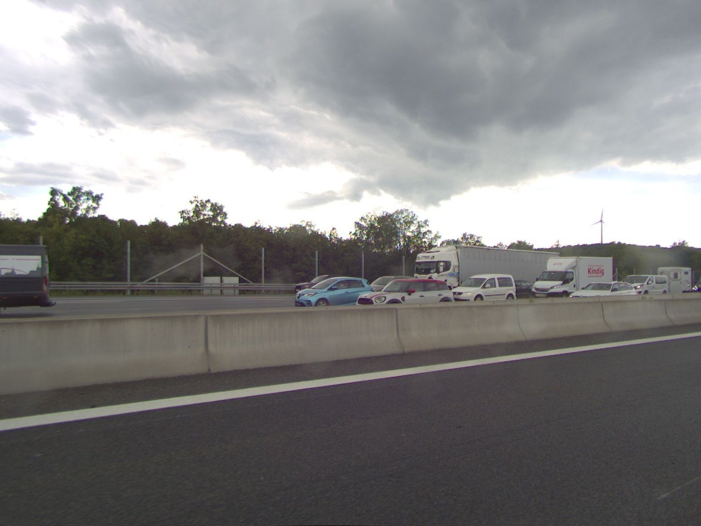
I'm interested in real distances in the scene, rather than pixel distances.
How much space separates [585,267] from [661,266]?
14.3 metres

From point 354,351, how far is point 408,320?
1.46 m

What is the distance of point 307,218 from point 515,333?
70637mm

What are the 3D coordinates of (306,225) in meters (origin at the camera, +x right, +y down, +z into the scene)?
(-7.91, -6.38, 76.11)

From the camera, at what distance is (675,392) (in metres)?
5.46

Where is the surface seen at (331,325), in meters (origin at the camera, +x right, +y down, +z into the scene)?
(-0.32, 1.01, 7.27)

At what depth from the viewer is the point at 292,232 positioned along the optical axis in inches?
2769

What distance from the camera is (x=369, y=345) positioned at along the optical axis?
7.49 meters

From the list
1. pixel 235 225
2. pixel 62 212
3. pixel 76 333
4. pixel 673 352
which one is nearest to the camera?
pixel 76 333

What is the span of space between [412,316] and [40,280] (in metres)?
15.3

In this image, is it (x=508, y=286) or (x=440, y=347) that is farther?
(x=508, y=286)

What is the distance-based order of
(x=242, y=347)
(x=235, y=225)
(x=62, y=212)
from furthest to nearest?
(x=235, y=225) > (x=62, y=212) > (x=242, y=347)

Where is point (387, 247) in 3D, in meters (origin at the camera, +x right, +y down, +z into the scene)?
(6.67, -2.69, 79.05)

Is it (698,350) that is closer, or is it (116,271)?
(698,350)

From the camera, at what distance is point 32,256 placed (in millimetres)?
16007

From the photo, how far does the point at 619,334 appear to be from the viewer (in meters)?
10.2

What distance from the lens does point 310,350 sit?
6885 millimetres

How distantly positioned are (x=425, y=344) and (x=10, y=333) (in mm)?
6390

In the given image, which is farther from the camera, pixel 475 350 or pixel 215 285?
pixel 215 285

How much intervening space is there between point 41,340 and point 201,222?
6283 cm

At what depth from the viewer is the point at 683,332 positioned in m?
11.5

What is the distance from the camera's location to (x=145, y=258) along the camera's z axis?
203 ft

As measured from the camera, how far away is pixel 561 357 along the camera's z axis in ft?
24.4
